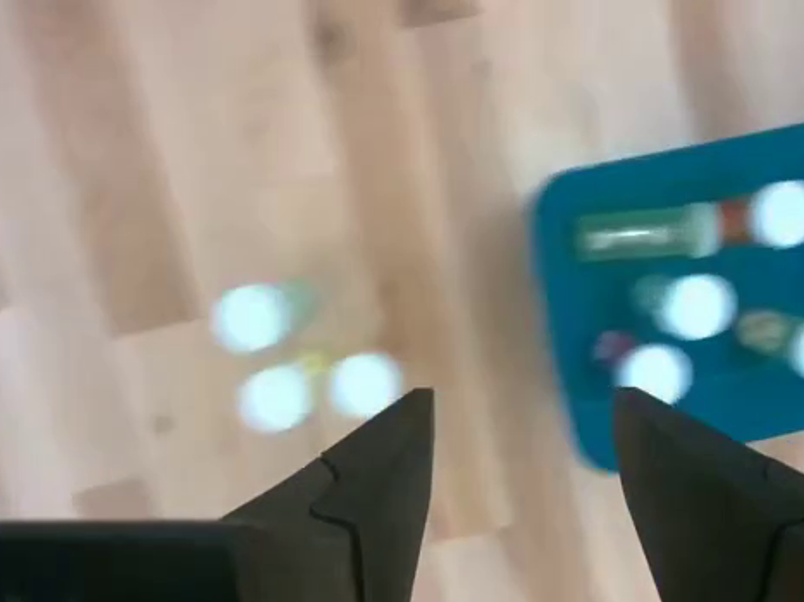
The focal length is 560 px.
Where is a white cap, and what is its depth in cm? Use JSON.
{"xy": [789, 203], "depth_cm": 22.6}
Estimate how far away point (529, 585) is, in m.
0.308
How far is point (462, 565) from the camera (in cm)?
30.5
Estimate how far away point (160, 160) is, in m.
0.274
